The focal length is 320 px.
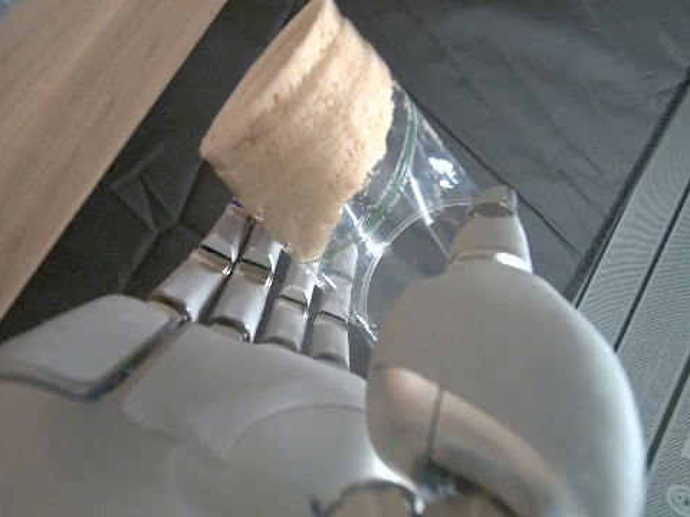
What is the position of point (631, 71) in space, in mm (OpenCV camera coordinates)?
(615, -374, 761)

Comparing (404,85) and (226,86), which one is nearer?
(226,86)

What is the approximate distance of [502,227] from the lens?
0.094m

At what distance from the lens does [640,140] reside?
2.570 ft

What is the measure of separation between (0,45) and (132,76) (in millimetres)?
182

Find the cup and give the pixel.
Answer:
(350, 158)

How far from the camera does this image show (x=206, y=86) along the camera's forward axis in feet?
1.580

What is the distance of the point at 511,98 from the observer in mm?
664

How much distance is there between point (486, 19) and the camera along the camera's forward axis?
24.99 inches

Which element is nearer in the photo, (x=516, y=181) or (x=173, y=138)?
(x=173, y=138)

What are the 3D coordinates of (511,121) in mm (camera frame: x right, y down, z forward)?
(322, -248, 668)

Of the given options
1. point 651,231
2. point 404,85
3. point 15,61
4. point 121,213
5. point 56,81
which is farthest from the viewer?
point 651,231

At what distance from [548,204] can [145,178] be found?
0.765 metres

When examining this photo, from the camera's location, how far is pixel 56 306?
42.8 cm

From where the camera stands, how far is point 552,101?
69.7 cm

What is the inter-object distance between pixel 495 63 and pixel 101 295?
78.3cm

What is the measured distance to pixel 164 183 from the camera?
470mm

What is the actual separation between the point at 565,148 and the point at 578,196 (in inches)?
3.91
